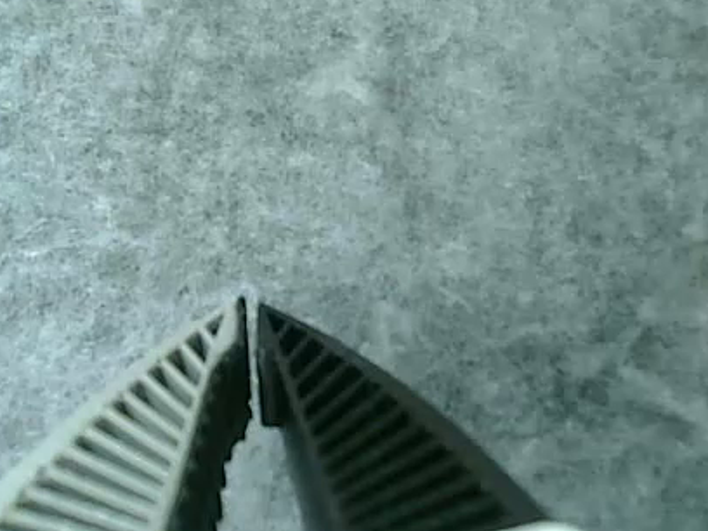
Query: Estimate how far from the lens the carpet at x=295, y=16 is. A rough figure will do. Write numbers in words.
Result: sixteen centimetres
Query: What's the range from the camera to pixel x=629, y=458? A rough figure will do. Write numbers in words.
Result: fourteen centimetres
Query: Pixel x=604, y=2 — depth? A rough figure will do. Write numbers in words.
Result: sixteen centimetres
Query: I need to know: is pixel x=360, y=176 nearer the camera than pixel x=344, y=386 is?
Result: no
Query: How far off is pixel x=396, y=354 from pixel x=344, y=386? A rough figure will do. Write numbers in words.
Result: four centimetres
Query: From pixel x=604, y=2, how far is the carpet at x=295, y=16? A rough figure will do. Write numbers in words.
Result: six centimetres
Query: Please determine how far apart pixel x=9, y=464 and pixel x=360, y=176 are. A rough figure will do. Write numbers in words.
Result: eight centimetres
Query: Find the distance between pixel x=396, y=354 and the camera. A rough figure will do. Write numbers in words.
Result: fifteen centimetres
